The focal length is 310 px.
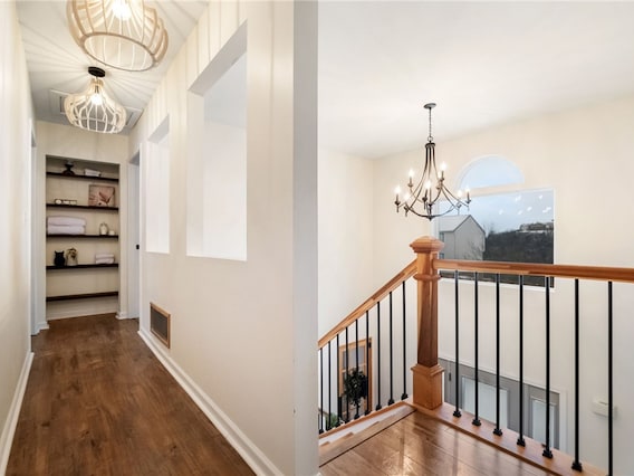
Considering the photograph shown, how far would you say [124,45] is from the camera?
2.36m

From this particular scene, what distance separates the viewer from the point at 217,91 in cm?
319

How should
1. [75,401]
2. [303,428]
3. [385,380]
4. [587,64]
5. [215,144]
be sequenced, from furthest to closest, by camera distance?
[385,380]
[215,144]
[587,64]
[75,401]
[303,428]

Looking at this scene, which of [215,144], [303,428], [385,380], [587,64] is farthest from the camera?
[385,380]

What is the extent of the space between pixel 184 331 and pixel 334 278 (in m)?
3.09

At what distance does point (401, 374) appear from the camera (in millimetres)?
5172

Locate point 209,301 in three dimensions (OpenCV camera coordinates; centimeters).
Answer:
(-70, 41, 197)

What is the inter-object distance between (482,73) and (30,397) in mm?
4407

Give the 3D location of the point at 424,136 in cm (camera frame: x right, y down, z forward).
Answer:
(155, -146, 446)

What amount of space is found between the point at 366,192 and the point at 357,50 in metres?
3.34

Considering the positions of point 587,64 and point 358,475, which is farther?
point 587,64

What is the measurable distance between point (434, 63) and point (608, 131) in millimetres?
2208

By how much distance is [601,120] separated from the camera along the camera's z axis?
334 centimetres

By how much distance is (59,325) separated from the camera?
3856 millimetres

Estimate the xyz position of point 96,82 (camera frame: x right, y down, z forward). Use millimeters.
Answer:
(-1973, -1393, 2686)

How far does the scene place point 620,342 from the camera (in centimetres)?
315

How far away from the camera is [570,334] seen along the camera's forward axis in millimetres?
3506

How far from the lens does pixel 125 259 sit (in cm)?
431

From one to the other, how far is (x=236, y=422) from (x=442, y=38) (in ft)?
9.70

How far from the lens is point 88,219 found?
176 inches

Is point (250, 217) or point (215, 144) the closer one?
point (250, 217)

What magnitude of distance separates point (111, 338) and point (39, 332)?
992 millimetres

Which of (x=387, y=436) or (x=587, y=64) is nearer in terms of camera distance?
(x=387, y=436)
